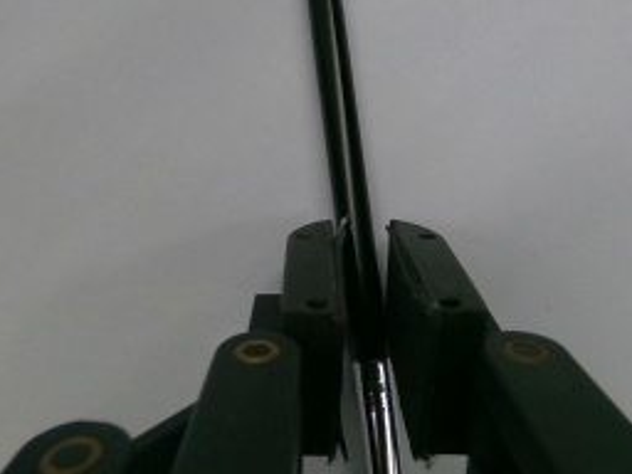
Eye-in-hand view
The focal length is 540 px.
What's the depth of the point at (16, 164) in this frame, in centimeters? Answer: 11.1 centimeters
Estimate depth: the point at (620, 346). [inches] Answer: 4.4 inches
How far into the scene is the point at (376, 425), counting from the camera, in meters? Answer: 0.092 meters
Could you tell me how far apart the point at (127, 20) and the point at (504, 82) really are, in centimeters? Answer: 8.3 centimeters
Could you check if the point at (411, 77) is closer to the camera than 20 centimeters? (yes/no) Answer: yes
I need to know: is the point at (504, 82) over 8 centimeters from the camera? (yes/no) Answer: yes
